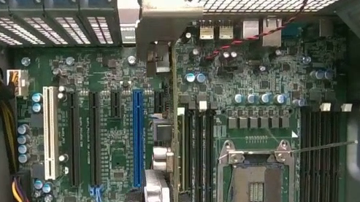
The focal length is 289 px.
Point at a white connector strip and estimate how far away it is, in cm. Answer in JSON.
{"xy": [49, 133], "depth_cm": 26.4}
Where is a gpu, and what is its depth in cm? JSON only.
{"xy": [160, 188], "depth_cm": 13.4}
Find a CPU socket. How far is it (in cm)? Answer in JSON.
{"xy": [257, 188], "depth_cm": 28.2}
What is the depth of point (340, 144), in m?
0.279
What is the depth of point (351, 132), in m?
0.280
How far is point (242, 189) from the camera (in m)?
0.280
